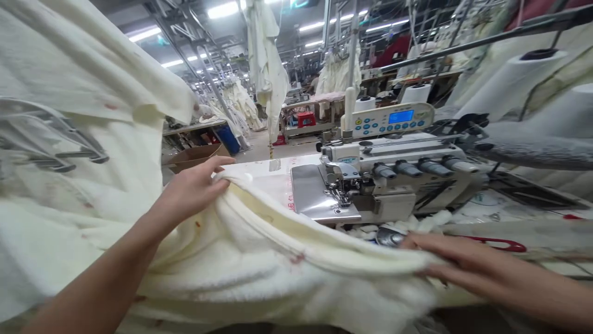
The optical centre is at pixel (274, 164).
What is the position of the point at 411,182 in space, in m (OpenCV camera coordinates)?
(0.255, 0.044, 0.270)

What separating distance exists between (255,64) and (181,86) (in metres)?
0.755

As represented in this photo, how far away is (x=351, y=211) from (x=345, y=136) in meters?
0.185

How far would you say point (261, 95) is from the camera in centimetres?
107.2

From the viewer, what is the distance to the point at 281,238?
20.1cm

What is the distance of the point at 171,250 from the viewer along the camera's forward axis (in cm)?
21.0

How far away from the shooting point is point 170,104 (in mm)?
394

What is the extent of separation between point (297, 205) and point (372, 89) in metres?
4.146

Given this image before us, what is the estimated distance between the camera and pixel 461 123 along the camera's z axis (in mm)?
259

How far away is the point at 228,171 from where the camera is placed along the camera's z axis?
677 mm

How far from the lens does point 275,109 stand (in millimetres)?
1081

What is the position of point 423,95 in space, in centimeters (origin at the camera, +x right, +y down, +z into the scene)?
(42.7, -26.3, 41.2)

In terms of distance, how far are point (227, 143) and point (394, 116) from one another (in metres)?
2.768

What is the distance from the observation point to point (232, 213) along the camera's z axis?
0.220 m

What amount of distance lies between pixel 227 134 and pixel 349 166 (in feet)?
8.198

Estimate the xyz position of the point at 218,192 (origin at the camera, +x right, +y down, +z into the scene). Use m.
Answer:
(-0.078, 0.051, 0.202)

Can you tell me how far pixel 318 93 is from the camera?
2.509 metres

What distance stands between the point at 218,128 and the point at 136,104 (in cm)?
218.5
